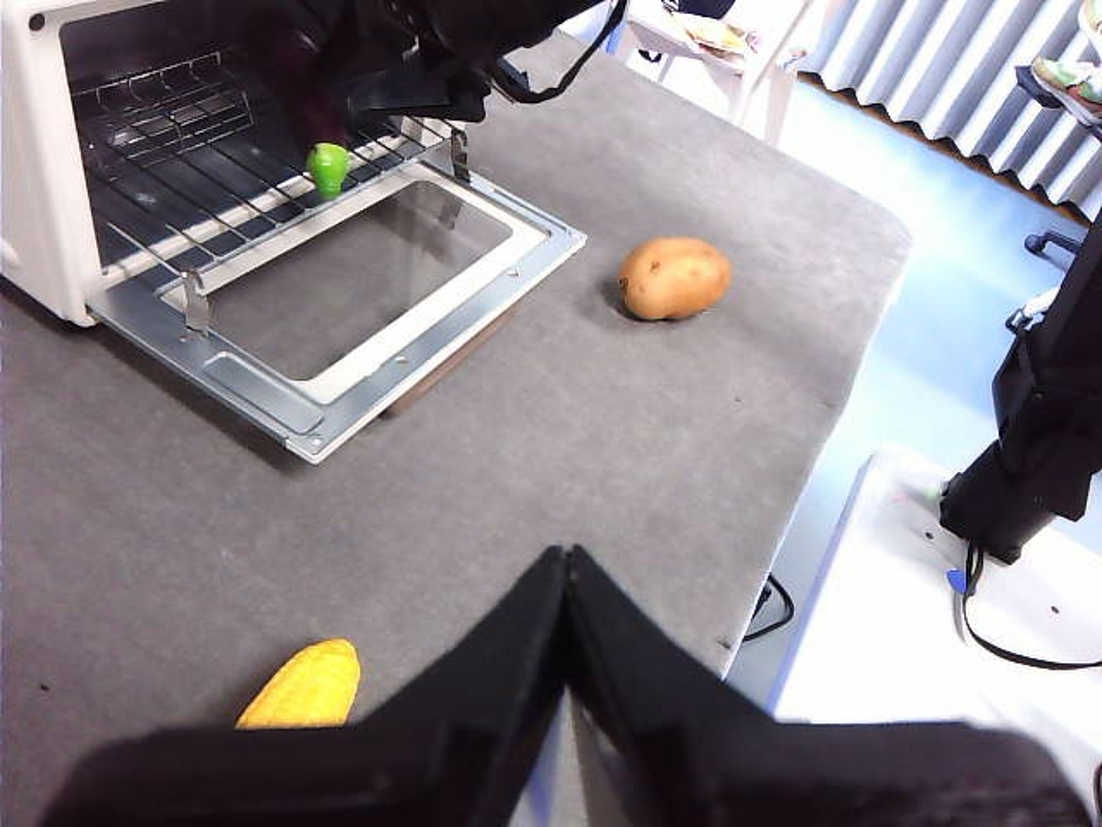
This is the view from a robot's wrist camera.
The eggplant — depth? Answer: I'd estimate 0.511 meters.
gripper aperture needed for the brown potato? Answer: About 0.063 meters, judging by the image.
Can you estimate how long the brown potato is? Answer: 0.089 meters end to end.
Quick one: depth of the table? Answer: It's 0.515 meters away.
